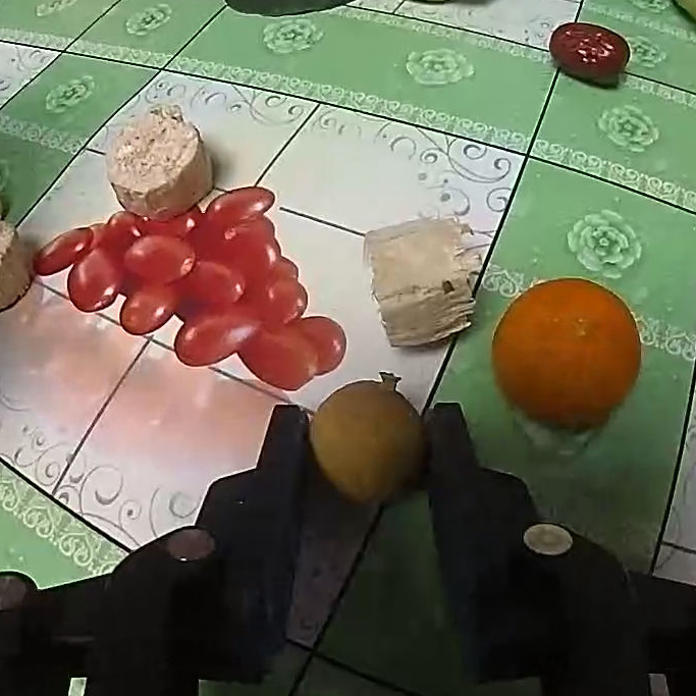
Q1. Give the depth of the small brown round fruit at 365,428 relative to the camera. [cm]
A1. 11

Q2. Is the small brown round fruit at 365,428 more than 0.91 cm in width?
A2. yes

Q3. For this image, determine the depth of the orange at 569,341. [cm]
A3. 12

